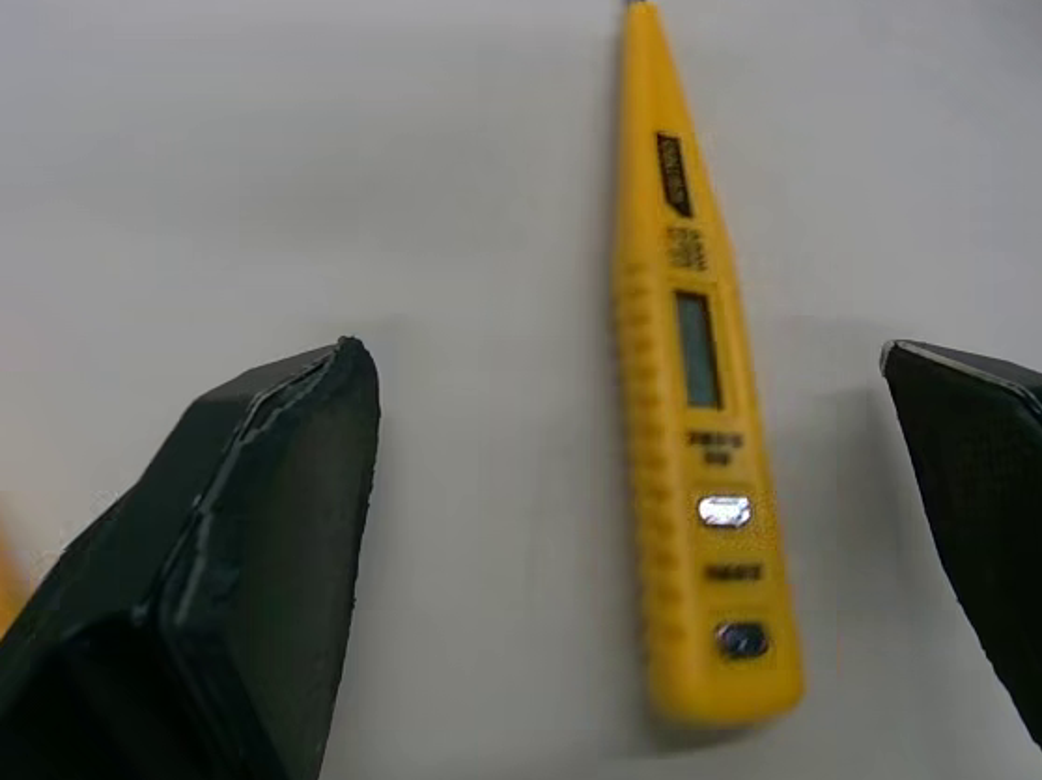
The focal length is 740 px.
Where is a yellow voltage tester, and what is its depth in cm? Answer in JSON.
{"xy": [723, 654], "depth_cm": 8.3}
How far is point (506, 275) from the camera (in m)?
0.118
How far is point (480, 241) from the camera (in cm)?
12.2
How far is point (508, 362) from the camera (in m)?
0.112
